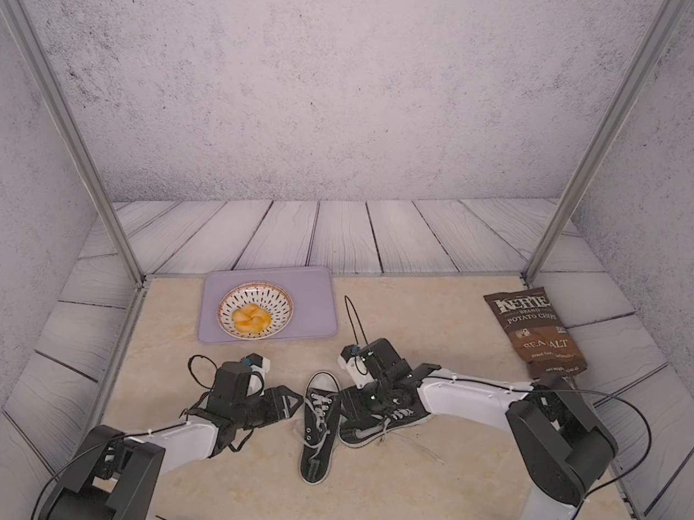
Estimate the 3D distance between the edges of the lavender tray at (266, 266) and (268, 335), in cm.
24.6
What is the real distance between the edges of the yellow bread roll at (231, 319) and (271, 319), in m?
0.104
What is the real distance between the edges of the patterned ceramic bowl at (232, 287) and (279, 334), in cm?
19.9
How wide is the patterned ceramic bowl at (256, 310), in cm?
18.7
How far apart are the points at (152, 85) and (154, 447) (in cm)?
74.7
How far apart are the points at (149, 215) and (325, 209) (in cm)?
46.9
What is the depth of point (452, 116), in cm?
91.6
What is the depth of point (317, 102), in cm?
89.3
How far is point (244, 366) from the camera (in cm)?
77.0
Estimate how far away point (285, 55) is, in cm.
82.7
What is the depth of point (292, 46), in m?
0.817
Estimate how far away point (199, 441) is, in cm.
62.0
